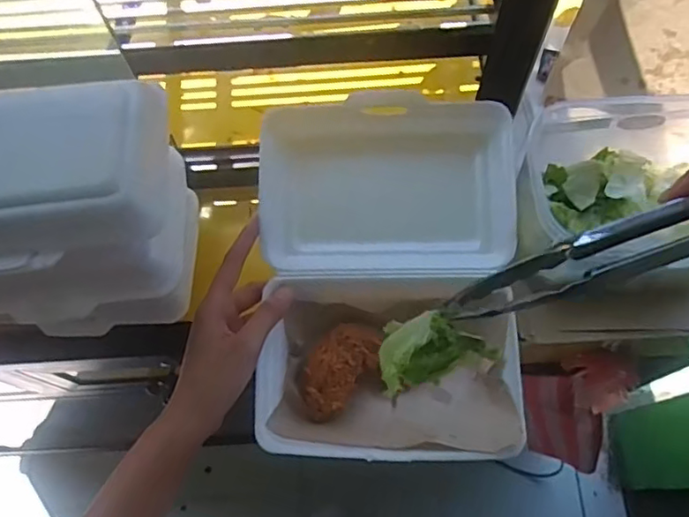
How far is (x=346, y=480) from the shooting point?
1250 mm

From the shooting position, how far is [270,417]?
1.346 ft

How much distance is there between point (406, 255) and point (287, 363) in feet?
0.403

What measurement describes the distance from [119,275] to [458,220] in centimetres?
25.8

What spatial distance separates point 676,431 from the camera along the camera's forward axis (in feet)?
3.382

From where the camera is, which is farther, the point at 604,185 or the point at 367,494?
the point at 367,494

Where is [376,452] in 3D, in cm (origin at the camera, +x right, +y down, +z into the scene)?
(2.2, 13.1, 39.9)

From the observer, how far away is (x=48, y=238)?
0.368 metres

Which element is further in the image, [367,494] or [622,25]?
[367,494]

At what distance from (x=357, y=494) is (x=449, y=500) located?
192mm

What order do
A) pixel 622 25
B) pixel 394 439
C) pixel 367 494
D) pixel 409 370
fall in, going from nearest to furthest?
pixel 409 370 → pixel 394 439 → pixel 622 25 → pixel 367 494

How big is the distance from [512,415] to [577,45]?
0.388m

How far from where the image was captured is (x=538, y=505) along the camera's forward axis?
1227mm

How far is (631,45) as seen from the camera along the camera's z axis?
0.582m

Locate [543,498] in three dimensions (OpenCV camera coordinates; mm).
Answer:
(416, 500, 1232)

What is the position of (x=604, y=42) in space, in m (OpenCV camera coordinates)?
(0.259, -0.215, 0.587)

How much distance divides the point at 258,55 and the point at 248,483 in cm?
101.1

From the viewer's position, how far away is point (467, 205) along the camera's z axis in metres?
0.462

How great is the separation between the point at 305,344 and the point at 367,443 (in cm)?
8.6

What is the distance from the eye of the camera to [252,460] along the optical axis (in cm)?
126.8

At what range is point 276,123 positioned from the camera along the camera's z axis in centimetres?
45.3

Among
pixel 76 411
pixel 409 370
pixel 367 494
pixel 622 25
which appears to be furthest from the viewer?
pixel 76 411

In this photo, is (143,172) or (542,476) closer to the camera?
(143,172)
